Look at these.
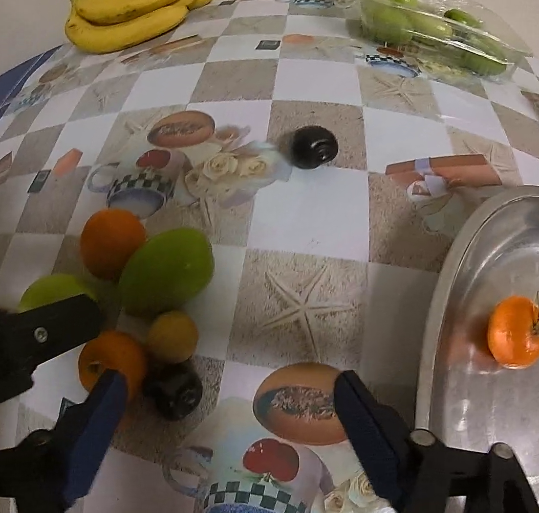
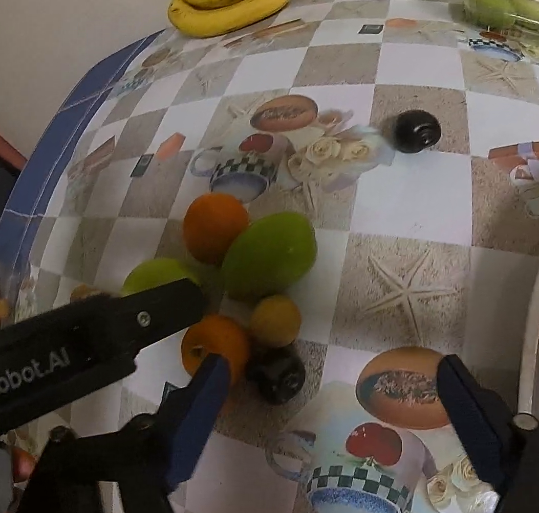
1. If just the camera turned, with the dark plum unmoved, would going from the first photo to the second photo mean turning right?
No.
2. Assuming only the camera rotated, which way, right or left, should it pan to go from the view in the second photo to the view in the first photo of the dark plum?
Right.
